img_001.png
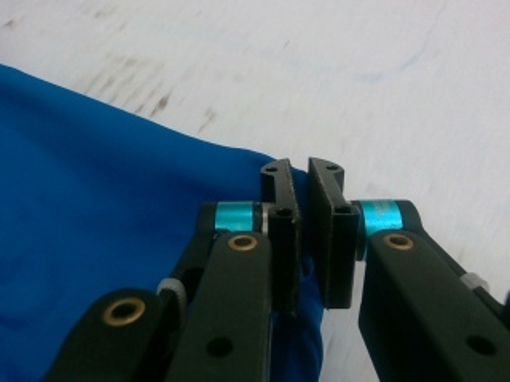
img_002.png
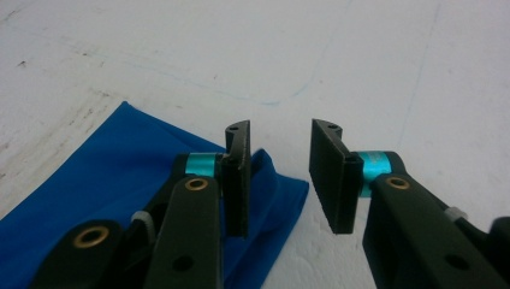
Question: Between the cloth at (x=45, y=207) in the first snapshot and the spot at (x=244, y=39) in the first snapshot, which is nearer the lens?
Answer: the cloth at (x=45, y=207) in the first snapshot

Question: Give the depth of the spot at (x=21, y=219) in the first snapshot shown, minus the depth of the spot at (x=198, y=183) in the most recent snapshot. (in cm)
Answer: 9.2 centimetres

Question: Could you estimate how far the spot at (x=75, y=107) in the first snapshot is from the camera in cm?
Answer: 17.7 centimetres

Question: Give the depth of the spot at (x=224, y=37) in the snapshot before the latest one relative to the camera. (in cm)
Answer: 22.6 centimetres

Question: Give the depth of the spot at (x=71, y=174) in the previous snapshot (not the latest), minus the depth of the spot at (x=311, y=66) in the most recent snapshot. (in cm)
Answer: -3.8 centimetres

